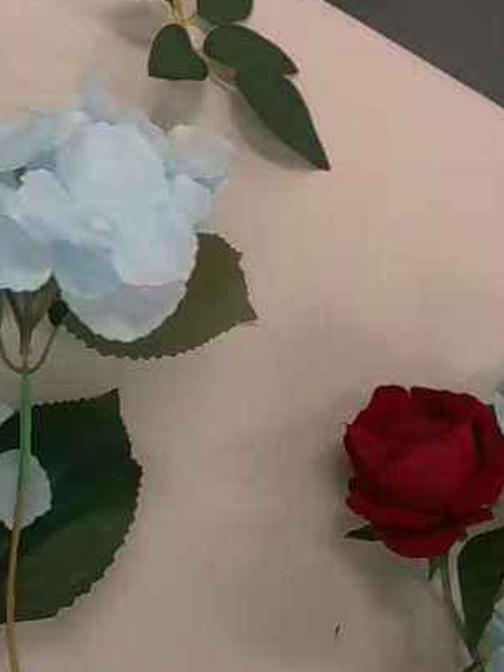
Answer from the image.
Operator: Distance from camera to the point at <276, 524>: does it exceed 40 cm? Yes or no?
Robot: no
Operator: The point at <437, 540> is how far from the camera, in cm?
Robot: 29 cm
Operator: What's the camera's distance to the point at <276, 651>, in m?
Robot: 0.32 m
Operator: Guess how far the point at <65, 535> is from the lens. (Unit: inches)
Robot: 10 in
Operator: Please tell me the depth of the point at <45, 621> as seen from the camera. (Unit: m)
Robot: 0.28 m
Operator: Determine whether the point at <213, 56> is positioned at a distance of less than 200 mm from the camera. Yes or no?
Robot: no
